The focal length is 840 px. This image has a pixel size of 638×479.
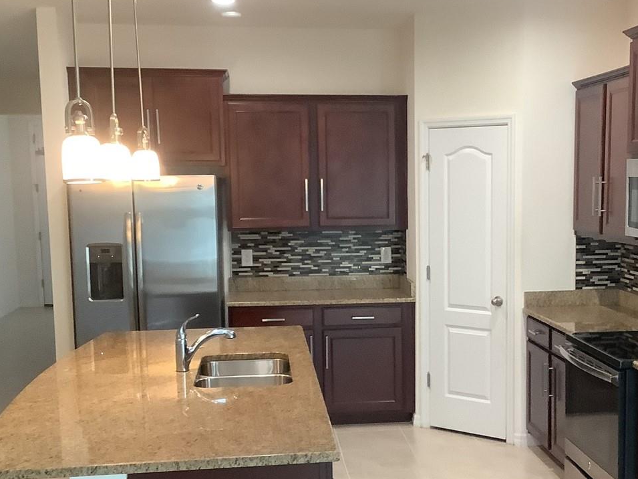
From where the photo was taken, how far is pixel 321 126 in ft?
18.5

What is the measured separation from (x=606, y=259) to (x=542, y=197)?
560mm

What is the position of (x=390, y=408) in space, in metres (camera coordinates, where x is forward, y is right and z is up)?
(5.48, 0.47, -1.11)

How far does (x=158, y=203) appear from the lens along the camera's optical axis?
5.22 metres

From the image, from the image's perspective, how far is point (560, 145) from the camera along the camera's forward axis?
197 inches

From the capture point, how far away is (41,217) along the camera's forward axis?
459 inches

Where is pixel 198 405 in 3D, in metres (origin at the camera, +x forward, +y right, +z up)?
(2.82, -0.40, -0.55)

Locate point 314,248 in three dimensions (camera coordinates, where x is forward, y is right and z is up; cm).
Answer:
(598, -3, -7)

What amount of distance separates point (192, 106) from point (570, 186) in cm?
241

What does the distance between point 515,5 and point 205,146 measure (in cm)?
211

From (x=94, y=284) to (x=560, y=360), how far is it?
2791 mm

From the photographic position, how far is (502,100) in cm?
505

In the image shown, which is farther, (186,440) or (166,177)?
(166,177)

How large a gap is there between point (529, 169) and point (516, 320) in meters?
0.91

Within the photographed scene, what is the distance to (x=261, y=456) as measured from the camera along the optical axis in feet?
7.35

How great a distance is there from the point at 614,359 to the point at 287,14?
3054mm

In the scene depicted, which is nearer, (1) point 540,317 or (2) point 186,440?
(2) point 186,440

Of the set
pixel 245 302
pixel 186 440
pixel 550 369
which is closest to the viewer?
pixel 186 440

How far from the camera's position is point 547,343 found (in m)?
4.55

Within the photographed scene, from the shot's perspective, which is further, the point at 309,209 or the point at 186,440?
the point at 309,209

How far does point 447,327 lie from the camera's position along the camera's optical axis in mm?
5286

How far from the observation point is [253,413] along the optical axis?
2684 millimetres

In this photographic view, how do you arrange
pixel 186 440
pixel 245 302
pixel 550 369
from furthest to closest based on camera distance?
pixel 245 302 → pixel 550 369 → pixel 186 440
